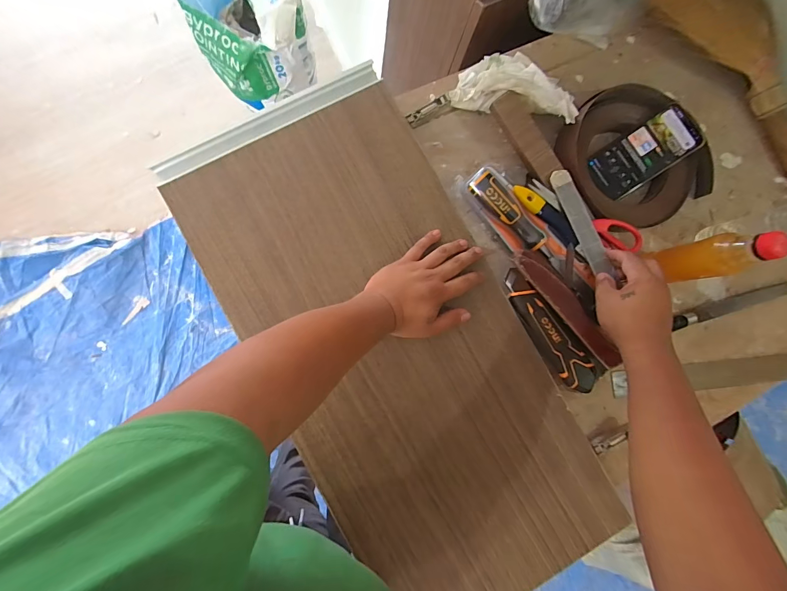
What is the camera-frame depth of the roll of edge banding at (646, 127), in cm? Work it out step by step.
Edge pixels: (596, 92), (675, 215)
Real size across the view: about 22.2 cm
Size in the image = sqrt((675 - 596)^2 + (215 - 92)^2) = 146 px
Focal length: about 360 px
Distance = focal length * real size / size in the image = 360 * 22.2 / 146 = 54.7 cm
